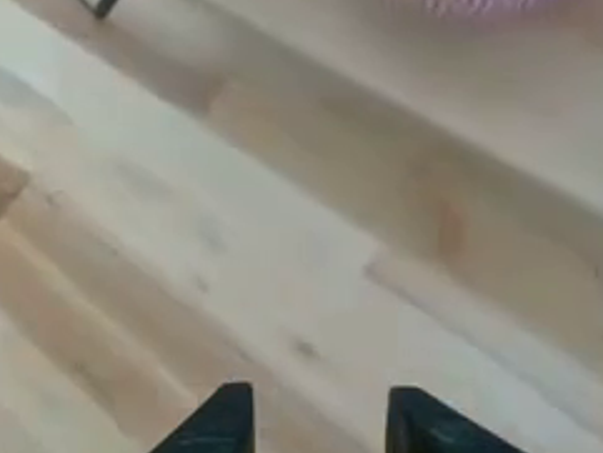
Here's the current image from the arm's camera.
- Along the optical axis, what's the offset from pixel 576,256 to pixel 281,136 (m)? Reply in plain English.
- Looks like 0.077 meters.
- quick q: pixel 223,196 under 0.7 meters from the cam? (Y/N)
- Y.
- In this picture, how far from the camera is pixel 341,156 (m)? Reply in plain English.
- About 0.488 meters.
- Is pixel 96,211 out past 1 meter from the camera? (Y/N)
- N.
- What's the depth of pixel 449,168 in this frame (m)? Reply in plain English.
- Close to 0.467 meters.
